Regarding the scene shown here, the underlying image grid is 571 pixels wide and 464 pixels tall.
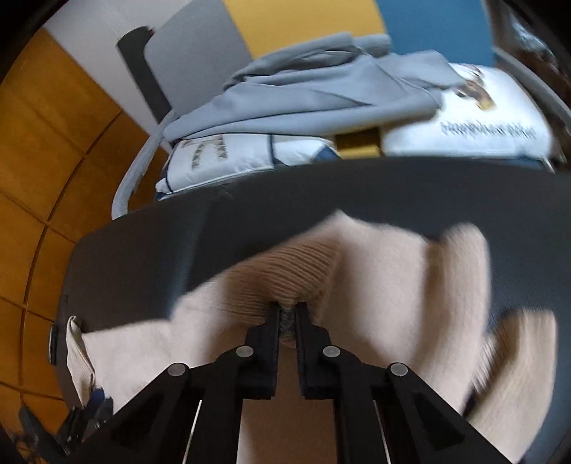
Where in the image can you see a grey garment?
[303,96]

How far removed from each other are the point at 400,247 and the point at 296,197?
0.095 m

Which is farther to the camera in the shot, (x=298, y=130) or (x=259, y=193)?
(x=298, y=130)

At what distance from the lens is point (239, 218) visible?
19.8 cm

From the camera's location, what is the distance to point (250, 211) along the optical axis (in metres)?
0.197

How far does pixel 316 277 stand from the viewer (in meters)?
0.122

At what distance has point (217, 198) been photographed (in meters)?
0.226

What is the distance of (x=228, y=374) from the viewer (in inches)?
2.42

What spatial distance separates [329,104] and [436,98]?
21.0 cm

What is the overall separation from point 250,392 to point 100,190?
1202 millimetres

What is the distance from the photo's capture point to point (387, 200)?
5.80 inches

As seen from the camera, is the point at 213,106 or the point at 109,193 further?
the point at 109,193

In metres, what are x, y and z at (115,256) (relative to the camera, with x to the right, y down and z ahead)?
(-0.292, 0.012, 0.295)

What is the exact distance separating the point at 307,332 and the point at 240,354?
31 mm

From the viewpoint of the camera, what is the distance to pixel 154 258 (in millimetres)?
233

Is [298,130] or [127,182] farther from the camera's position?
[127,182]

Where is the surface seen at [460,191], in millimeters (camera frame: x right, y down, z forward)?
(134, -44, 124)

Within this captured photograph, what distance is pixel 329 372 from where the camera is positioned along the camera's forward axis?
0.223 ft
